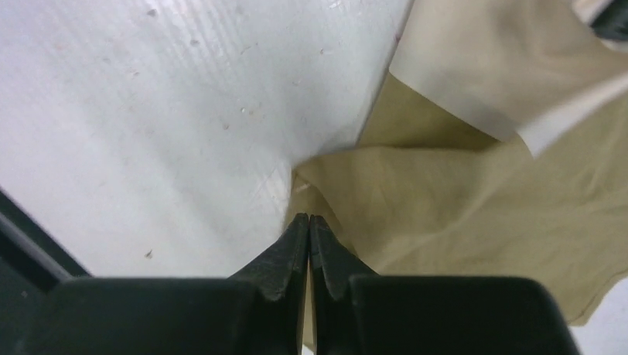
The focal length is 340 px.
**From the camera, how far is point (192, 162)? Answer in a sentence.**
Along the camera's viewing axis, point (192, 162) is 15.8 cm out.

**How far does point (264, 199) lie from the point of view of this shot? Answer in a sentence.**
Point (264, 199) appears at a camera distance of 17.2 cm.

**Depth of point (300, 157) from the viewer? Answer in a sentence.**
Relative to the camera, point (300, 157) sits at a depth of 16.1 cm.

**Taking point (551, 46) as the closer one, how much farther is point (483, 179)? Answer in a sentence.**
Relative to point (551, 46), point (483, 179) is further back by 2.4 cm.

